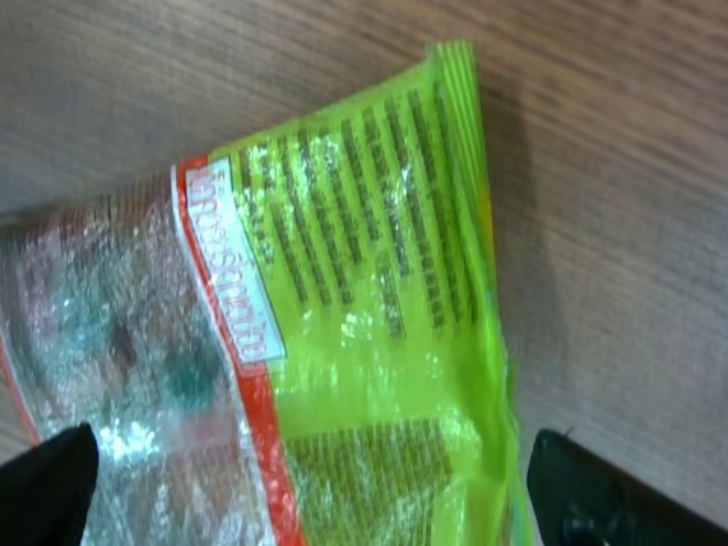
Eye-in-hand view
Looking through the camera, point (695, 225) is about 0.118 meters away.
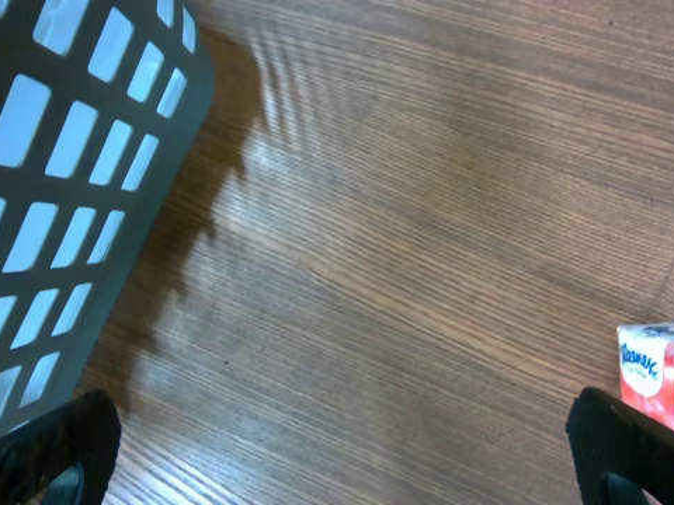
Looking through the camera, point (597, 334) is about 0.214 meters away.
